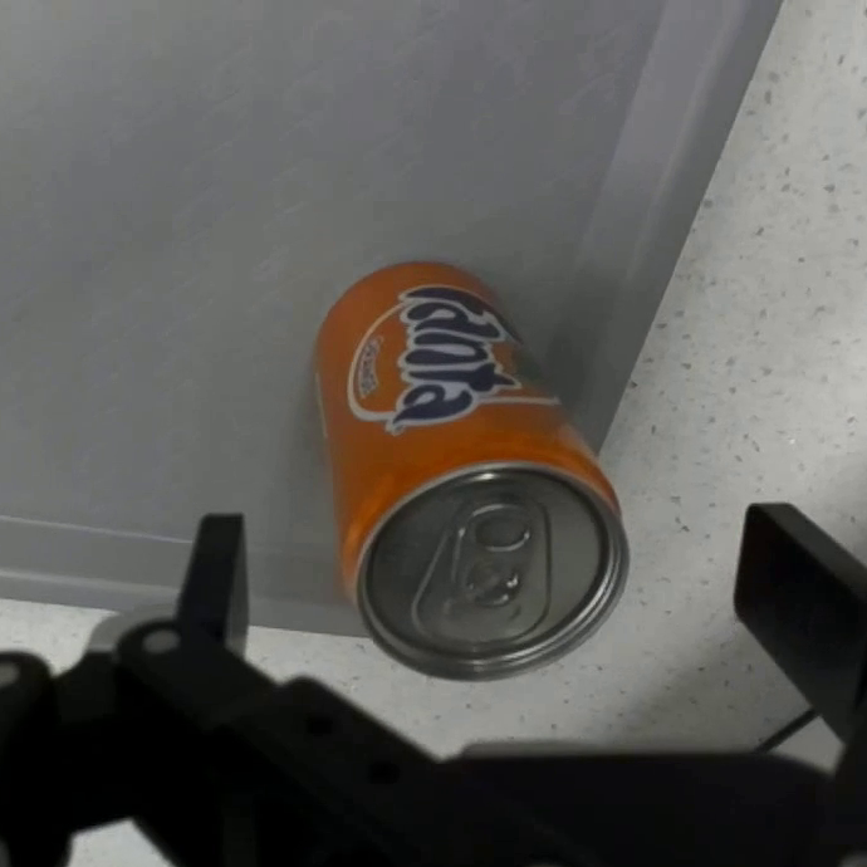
<question>How wide is the orange Fanta can, so I know how far to open the claw? Tell me briefly.</question>
<answer>The span of the orange Fanta can from edge to edge is 2.1 in.</answer>
<question>If I'm looking through this camera, how far away is the orange Fanta can? Tell me briefly.</question>
<answer>The depth of the orange Fanta can is 7.1 in.</answer>
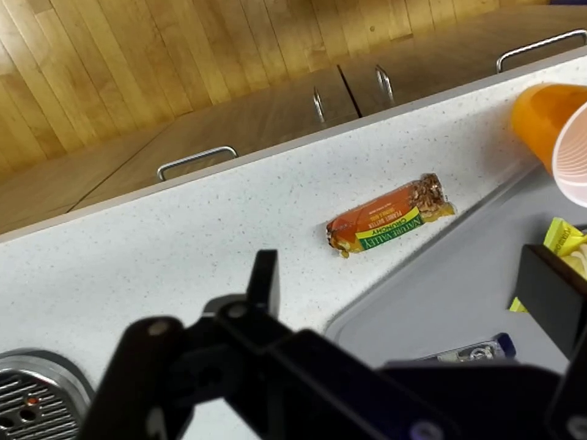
<question>How wide is the granola bar, so I know how far to open the claw? Tell me briefly.</question>
<answer>The span of the granola bar from edge to edge is 1.8 in.</answer>
<question>If I'm looking through this camera, how far away is the granola bar? Tell me briefly.</question>
<answer>The depth of the granola bar is 17.3 in.</answer>
